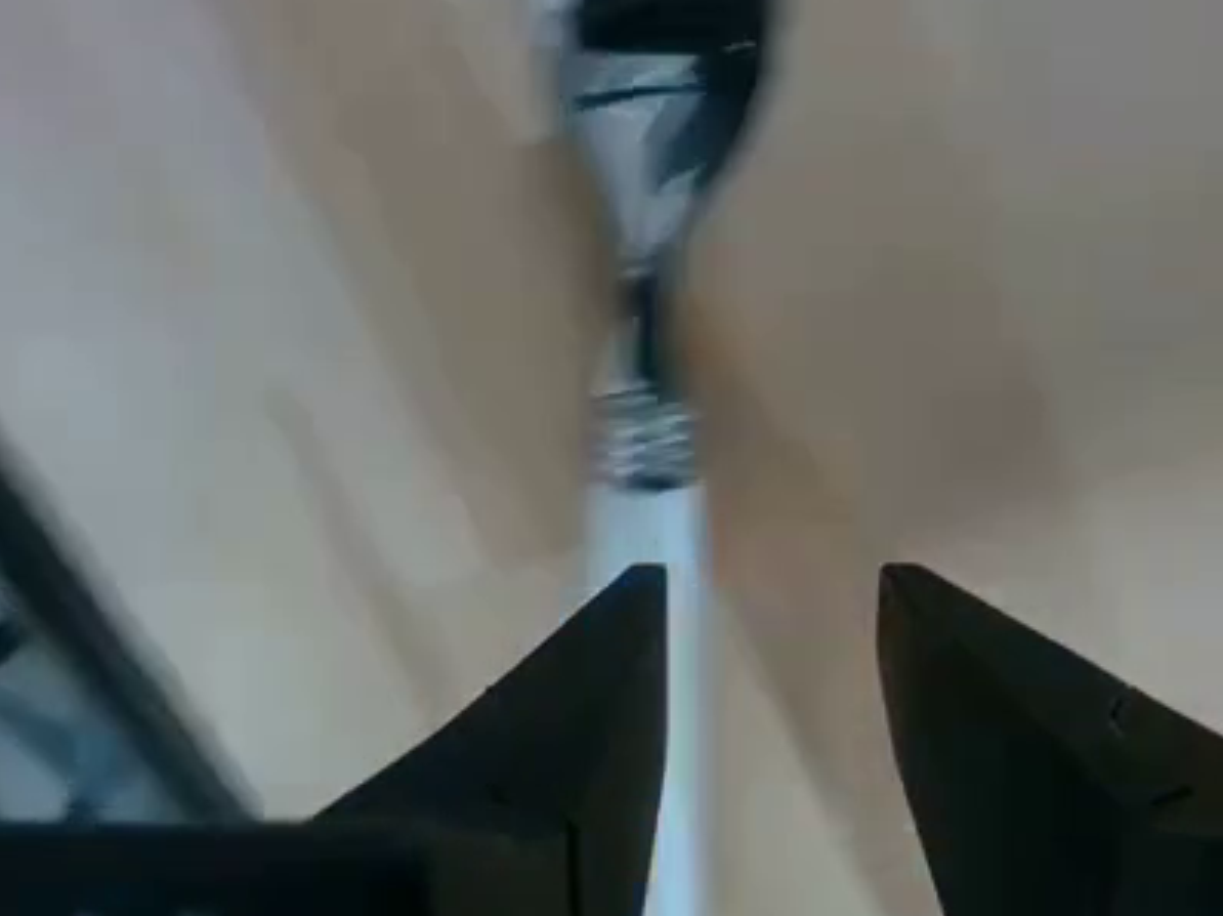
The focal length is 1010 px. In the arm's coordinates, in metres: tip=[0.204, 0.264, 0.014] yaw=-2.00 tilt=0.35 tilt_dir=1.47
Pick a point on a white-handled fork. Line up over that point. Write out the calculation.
White-handled fork: at (649, 484)
Going straight down, the gripper lands at: (829, 554)
Offset right in the picture ≈ -0.021 m
Offset up in the picture ≈ 0.008 m
Picture right, in the arm's axes = (cos(yaw), sin(yaw)) = (cos(-2.00), sin(-2.00)) = (-0.416, -0.909)
Picture up, in the arm's axes = (-sin(yaw), cos(yaw)) = (0.909, -0.416)
Move = offset right × picture right + offset up × picture up = -0.021 × (-0.416, -0.909) + 0.008 × (0.909, -0.416) = (0.016, 0.016) m
Goal = tip + move = (0.204, 0.264) + (0.016, 0.016) = (0.220, 0.280) m
Distance to move = √(0.016² + 0.016²) = 0.023 m
Lined up before moving (within 0.02 m)? 0.023 ≥ 0.02, so no
